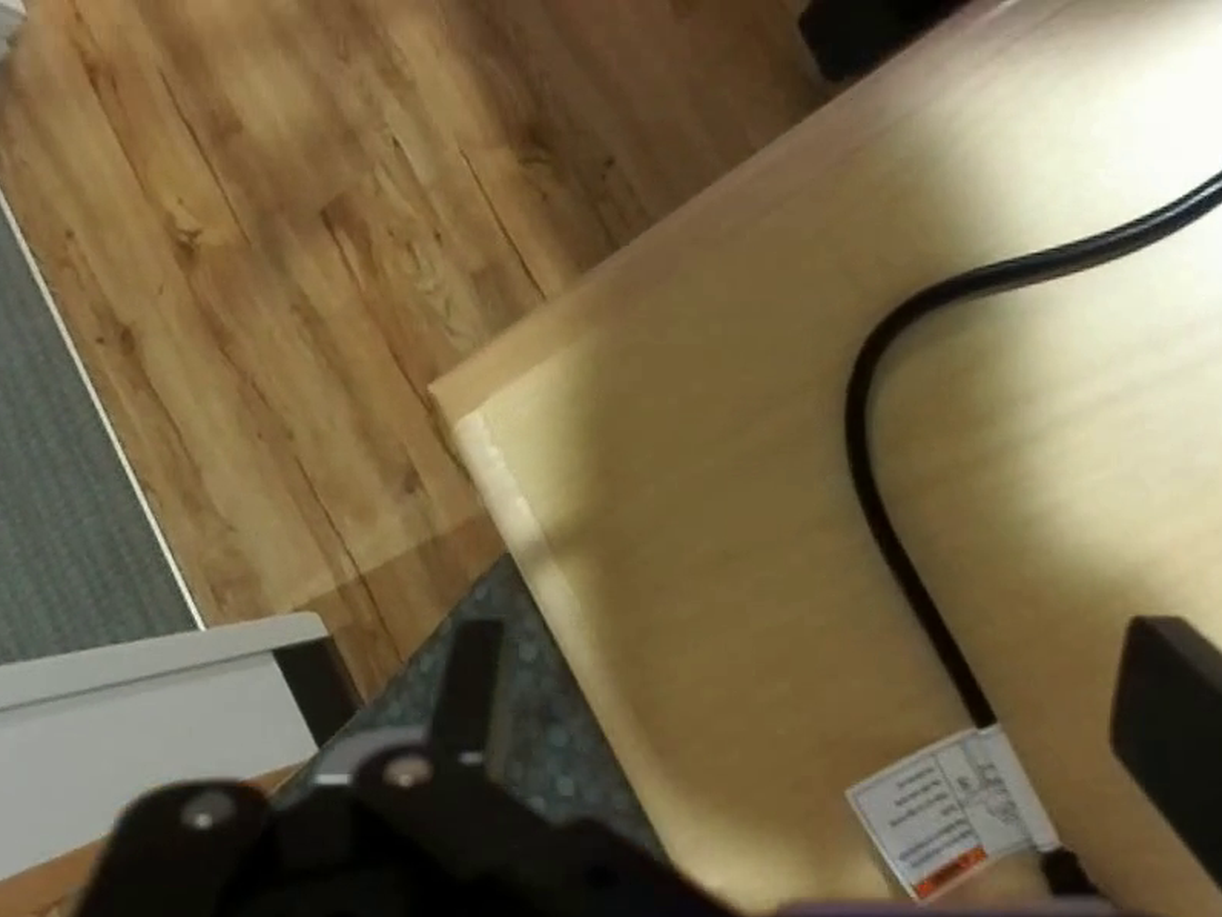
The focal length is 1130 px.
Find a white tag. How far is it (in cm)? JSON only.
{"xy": [949, 808], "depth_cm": 40.3}
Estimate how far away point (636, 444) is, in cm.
44.1
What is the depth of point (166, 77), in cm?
145.7
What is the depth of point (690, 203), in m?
0.433
